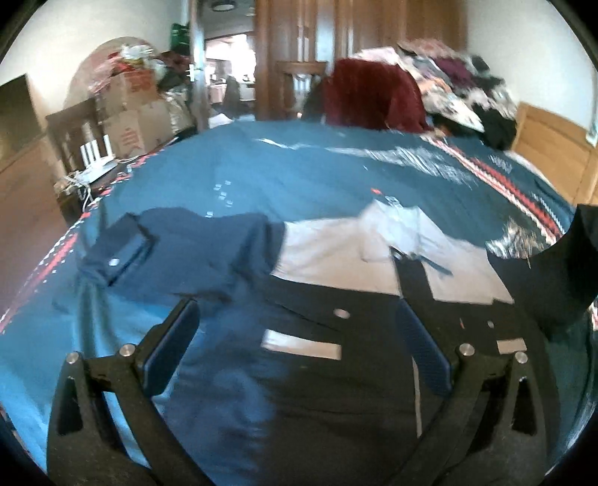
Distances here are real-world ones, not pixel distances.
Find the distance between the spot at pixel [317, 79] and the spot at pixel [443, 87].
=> It's about 971 mm.
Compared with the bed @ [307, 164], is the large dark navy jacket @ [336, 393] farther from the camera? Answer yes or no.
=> No.
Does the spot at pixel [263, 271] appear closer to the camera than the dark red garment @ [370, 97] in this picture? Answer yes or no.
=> Yes.
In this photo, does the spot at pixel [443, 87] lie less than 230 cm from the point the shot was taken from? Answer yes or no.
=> Yes.
